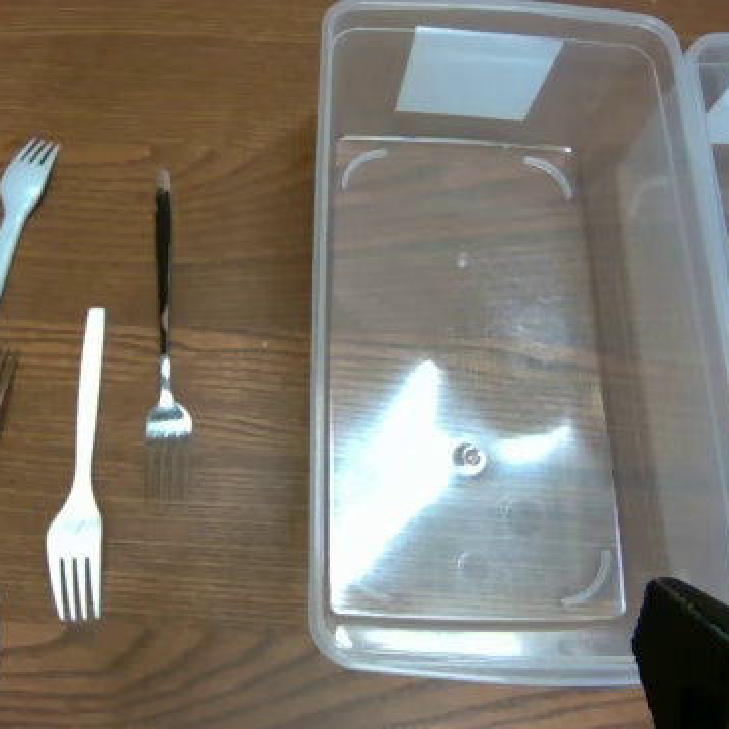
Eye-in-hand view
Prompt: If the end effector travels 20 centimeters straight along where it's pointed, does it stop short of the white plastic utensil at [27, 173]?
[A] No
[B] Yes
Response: [B] Yes

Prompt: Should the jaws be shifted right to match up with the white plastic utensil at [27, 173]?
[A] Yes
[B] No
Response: [B] No

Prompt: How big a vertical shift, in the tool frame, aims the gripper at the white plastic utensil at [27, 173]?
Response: up by 0.3 centimeters

